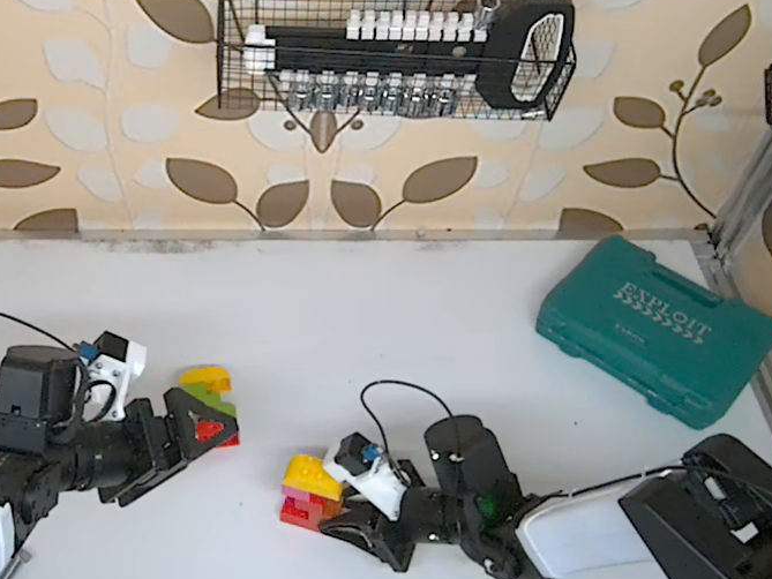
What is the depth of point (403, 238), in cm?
124.1
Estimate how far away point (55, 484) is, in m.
0.653
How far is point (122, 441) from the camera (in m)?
0.731
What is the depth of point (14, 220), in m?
1.258
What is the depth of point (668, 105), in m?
1.090
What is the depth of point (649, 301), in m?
1.086
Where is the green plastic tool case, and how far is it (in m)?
(687, 348), 1.050 m
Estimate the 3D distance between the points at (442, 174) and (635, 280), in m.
0.290
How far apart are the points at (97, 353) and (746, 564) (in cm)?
53.0
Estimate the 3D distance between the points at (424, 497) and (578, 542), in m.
0.208
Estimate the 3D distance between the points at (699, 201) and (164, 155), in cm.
76.5
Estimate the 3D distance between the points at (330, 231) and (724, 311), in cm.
53.4
